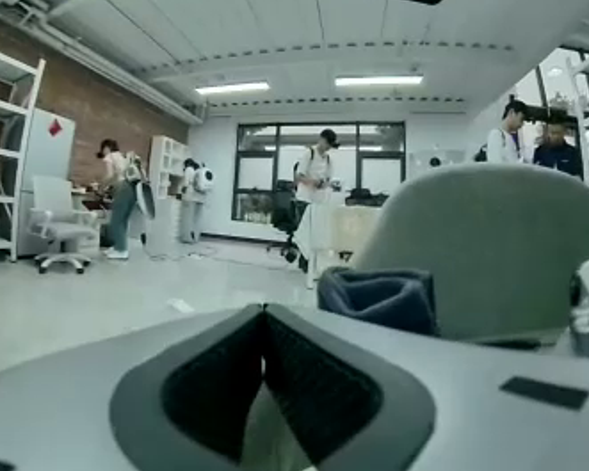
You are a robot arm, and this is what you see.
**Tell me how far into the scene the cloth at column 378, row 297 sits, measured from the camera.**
It's 0.16 m away.

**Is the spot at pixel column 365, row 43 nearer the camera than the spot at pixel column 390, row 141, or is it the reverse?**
The closer one is the spot at pixel column 365, row 43.

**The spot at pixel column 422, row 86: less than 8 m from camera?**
yep

